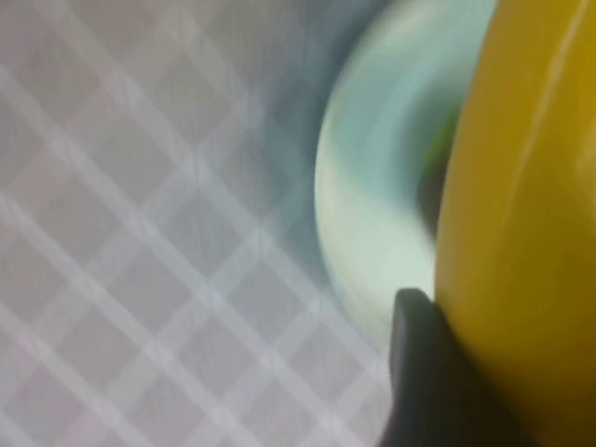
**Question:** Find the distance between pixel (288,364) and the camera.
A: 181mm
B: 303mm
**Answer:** B

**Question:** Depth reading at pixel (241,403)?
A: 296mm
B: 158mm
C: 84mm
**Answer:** A

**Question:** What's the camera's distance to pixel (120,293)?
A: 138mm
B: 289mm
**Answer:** B

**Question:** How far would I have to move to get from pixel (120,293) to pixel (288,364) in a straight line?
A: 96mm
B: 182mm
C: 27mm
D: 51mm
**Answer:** A

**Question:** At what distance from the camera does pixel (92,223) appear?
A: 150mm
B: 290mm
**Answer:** B

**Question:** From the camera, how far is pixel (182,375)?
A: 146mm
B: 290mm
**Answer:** B

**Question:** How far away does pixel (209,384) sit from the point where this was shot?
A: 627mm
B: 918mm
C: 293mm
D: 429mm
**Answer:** C

